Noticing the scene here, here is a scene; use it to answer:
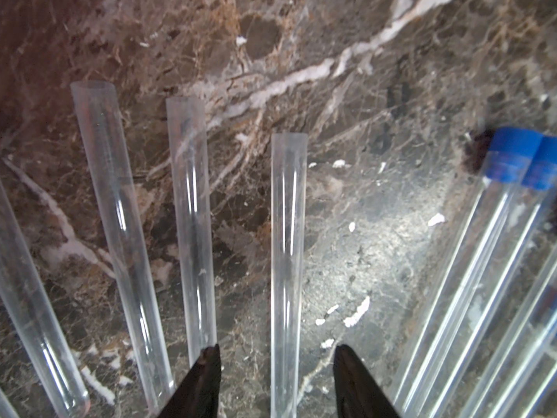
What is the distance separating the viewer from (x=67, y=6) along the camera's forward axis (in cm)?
10.4

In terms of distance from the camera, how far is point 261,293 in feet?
0.433

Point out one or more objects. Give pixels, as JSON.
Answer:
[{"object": "unstoppered clear test tube", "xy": [287, 266]}]

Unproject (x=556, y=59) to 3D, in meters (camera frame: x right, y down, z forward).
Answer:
(0.120, -0.060, 0.115)

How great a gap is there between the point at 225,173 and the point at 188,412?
8.4cm

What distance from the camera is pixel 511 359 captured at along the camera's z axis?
14.3cm

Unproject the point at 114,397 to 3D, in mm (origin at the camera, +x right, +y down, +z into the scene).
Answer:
(-91, 98, 142)

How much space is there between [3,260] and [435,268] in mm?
213

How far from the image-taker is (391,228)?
0.417ft

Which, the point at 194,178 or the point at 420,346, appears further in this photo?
the point at 420,346

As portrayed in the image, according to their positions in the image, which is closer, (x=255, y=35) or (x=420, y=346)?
(x=255, y=35)

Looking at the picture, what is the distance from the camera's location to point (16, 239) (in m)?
0.122

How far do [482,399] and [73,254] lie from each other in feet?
0.755

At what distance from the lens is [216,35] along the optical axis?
0.109m

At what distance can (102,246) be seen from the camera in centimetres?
12.4

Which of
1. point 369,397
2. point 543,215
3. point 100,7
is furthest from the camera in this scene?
point 543,215

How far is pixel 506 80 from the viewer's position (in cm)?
11.6

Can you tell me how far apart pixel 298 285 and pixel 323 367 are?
0.048 meters
